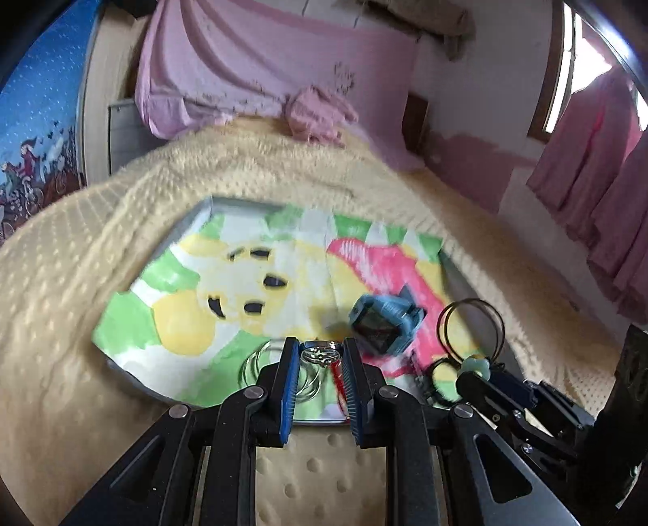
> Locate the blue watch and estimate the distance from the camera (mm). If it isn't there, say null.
[385, 319], 188 millimetres
